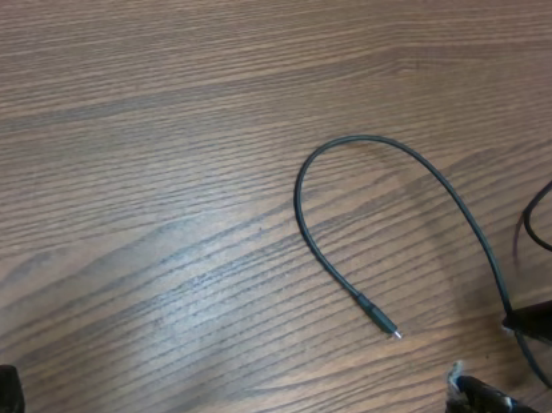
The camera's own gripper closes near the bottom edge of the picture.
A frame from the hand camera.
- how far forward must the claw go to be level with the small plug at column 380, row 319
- 7.2in
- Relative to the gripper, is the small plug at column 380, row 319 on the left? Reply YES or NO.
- NO
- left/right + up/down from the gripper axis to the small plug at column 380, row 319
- right 3.9in; down 4.5in
